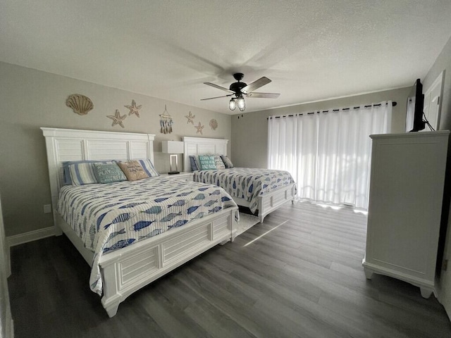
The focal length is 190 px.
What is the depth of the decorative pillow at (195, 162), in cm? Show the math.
Opposite edges: (193, 155), (195, 170)
Real size ≈ 37.5 cm
Apparent size = sqrt((195 - 193)^2 + (170 - 155)^2) = 15 px
Distance from the camera = focal length * real size / apparent size = 190 * 37.5 / 15 = 475.0 cm
